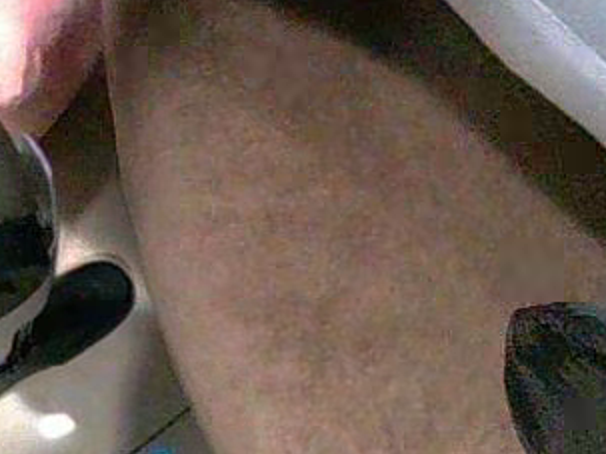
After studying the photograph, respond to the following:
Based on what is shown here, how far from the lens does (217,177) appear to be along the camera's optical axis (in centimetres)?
32.8

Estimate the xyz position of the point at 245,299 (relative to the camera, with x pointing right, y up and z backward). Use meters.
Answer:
(-0.023, -0.028, -0.313)

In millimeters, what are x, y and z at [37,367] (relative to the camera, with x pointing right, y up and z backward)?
(-209, -110, -611)

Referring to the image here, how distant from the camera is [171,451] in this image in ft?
2.074

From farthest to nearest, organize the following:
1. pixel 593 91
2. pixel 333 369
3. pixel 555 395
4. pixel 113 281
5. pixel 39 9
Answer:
pixel 113 281, pixel 39 9, pixel 333 369, pixel 593 91, pixel 555 395

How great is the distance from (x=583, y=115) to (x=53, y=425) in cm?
52.4

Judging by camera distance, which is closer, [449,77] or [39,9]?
[449,77]

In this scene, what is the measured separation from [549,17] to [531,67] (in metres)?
0.016

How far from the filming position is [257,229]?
0.318 meters

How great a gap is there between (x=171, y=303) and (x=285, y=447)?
73 millimetres

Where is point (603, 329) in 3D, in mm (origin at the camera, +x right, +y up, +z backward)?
(32, -11, -94)

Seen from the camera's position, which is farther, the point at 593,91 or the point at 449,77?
the point at 449,77

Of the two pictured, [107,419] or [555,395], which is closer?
[555,395]

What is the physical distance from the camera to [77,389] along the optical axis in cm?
64.4

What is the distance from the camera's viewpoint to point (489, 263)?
0.304 meters

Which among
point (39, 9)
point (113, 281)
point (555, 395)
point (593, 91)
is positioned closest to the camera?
point (555, 395)

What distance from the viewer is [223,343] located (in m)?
0.312

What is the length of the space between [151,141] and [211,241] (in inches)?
2.23

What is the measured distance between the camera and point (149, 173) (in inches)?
13.50

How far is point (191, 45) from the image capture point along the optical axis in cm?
34.8

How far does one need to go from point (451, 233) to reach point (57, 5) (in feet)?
0.810

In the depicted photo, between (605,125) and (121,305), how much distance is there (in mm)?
466

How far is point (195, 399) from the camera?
12.61 inches
